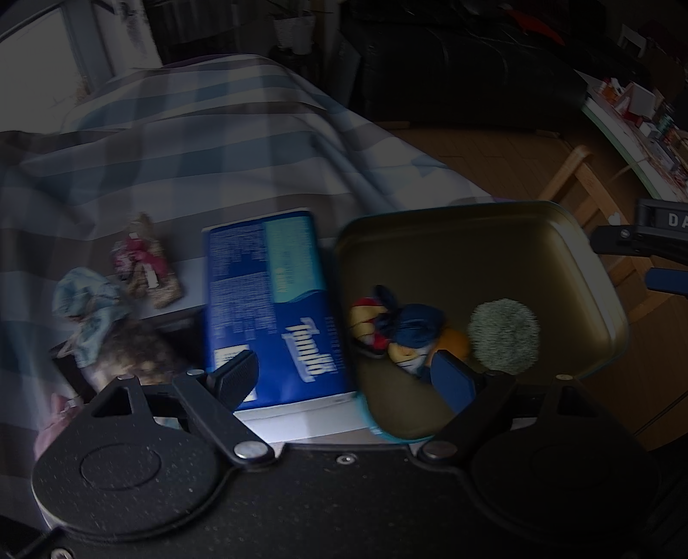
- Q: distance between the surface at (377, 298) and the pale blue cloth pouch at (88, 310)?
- 21.7 cm
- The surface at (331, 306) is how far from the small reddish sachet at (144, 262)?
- 19.7 cm
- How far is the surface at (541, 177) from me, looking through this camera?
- 97.8 cm
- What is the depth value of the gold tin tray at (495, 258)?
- 31.5 cm
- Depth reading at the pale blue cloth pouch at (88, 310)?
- 17.0 cm
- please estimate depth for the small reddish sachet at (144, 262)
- 27.0 cm
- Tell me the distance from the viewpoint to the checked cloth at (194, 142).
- 38.2 cm
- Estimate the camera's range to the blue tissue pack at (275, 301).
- 22.0 cm
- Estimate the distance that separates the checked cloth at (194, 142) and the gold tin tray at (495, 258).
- 41.3 cm
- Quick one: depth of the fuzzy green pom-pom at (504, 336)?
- 22.5 cm
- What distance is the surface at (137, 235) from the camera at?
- 27.7 cm
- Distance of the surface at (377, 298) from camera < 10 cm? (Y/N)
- N
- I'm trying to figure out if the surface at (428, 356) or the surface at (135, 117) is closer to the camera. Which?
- The surface at (428, 356)
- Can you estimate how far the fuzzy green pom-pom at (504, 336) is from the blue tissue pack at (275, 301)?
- 17.4 cm
